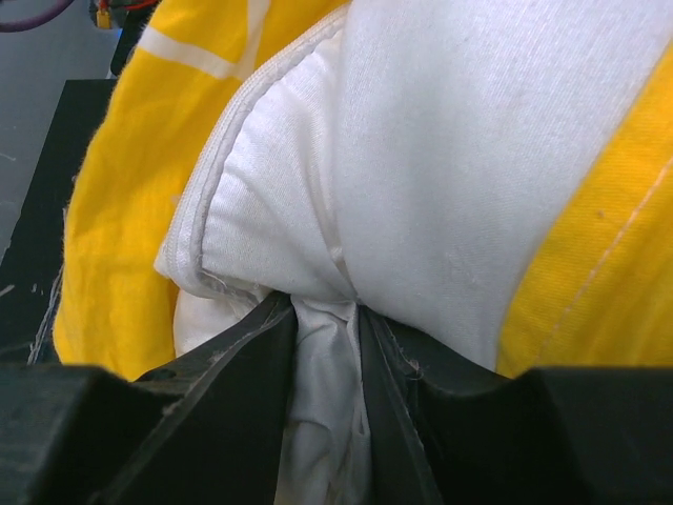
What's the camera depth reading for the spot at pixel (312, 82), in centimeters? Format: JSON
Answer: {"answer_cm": 11}
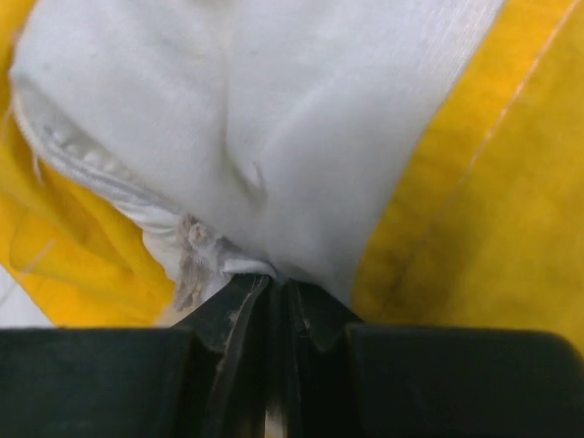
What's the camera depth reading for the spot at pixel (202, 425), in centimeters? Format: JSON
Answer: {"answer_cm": 4}
